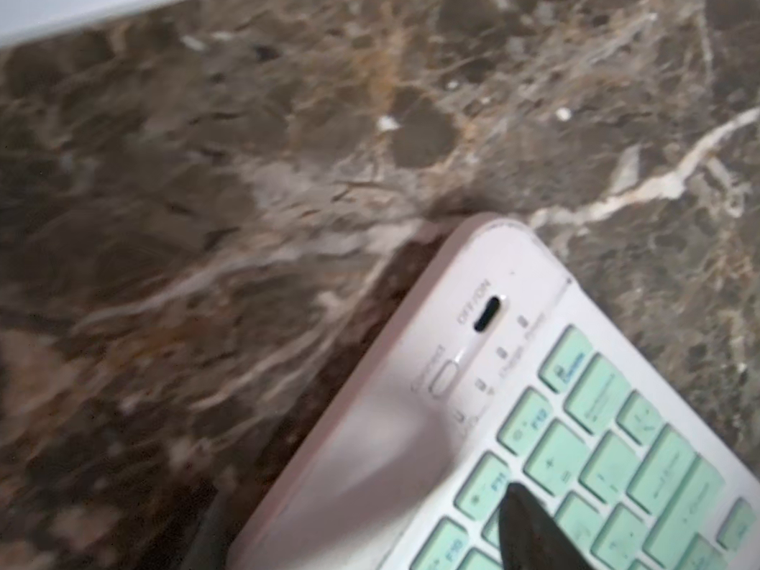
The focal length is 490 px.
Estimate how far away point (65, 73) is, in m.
0.082
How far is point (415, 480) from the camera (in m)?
0.110
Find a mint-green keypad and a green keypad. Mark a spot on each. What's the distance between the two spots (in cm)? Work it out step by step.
Mint-green keypad: at (612, 466), depth ≈ 12.9 cm
Green keypad: at (569, 355), depth ≈ 12.1 cm
Gap across the image ≈ 3.3 cm
Depth gap = 12.9 - 12.1 = 0.8 cm
Straight-line distance = √(gap across the image² + depth gap²) = √(3.3² + 0.8²) = 3.4 cm
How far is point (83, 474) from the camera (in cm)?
8.9
